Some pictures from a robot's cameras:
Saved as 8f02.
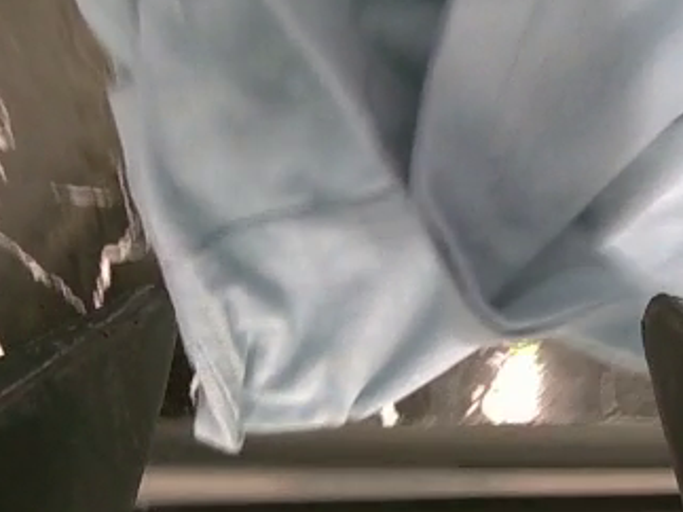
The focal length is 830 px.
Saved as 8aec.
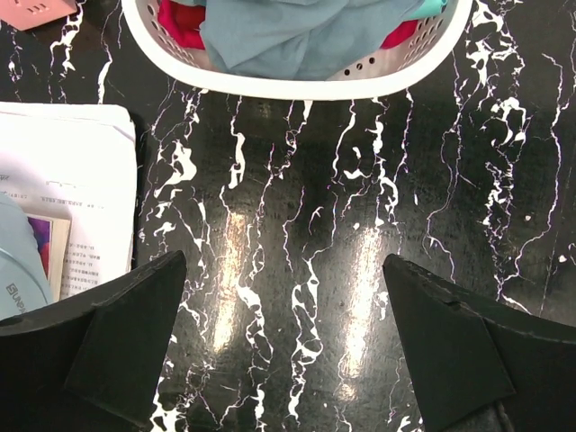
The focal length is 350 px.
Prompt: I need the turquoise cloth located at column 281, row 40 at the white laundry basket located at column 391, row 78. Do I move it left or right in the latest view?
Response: right

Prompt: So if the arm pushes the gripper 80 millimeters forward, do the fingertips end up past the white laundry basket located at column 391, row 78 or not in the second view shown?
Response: nope

